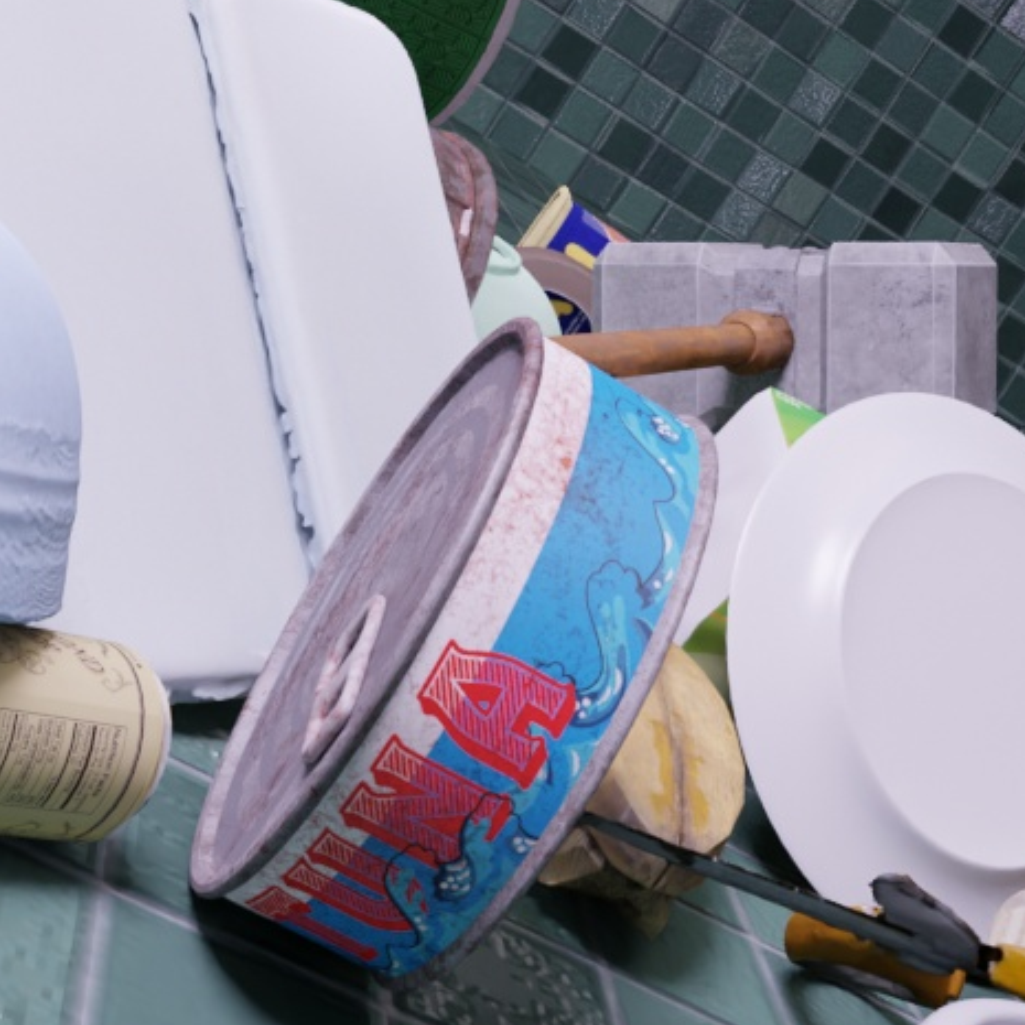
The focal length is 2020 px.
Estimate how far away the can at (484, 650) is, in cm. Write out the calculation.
Edge pixels: (621, 382), (310, 940)
Physical size ~ 13.0 cm
Size in pixels = sqrt((621 - 310)**2 + (940 - 382)**2) = 639 px
Distance = focal length * physical size / size in pixels = 2020 * 13.0 / 639 = 41.1 cm
